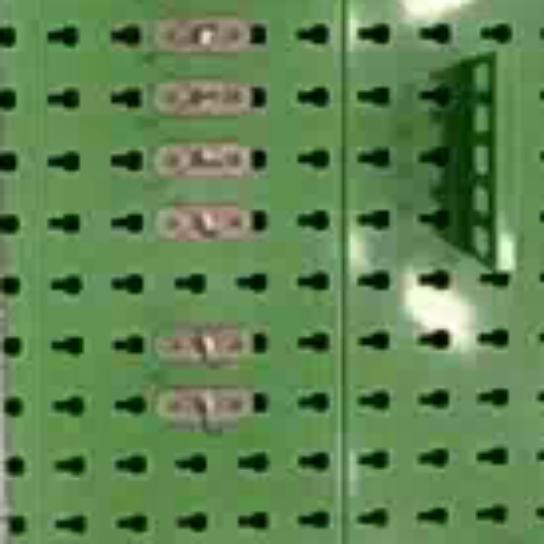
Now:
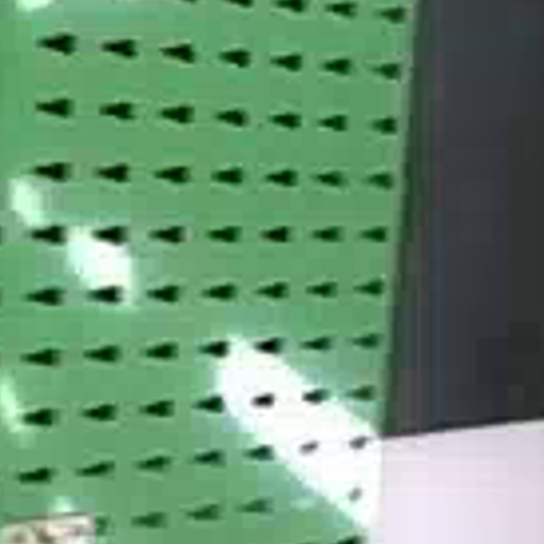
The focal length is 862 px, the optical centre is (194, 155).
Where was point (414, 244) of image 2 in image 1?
out of view
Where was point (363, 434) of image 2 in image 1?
out of view
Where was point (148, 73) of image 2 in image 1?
out of view
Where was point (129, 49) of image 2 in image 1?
out of view
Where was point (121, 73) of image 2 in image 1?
out of view
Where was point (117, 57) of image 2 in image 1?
out of view
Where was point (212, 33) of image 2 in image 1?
out of view
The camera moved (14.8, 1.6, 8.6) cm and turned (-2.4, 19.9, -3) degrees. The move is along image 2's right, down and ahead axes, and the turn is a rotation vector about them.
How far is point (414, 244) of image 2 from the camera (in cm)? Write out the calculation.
Match in image 1: out of view, so can't triangulate
Estimated depth ~ 88.6 cm
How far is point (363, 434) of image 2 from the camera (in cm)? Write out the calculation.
Match in image 1: out of view, so can't triangulate
Estimated depth ~ 79.8 cm
